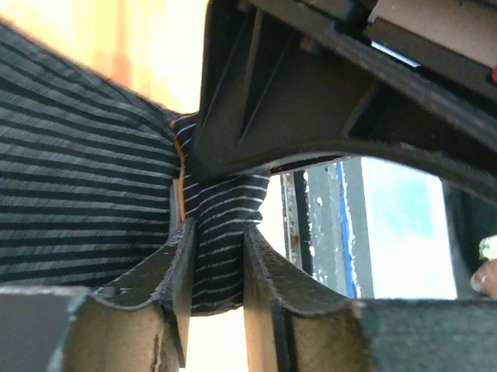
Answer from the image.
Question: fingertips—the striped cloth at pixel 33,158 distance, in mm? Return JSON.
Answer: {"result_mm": 78}

